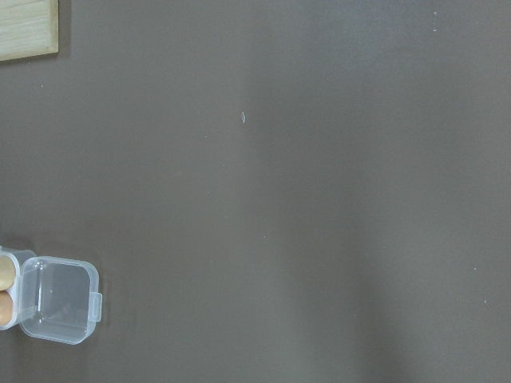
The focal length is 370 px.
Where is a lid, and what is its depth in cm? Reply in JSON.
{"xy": [61, 299], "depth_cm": 48.7}
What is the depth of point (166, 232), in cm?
45.1
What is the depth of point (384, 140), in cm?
38.1
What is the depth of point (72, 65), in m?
0.488
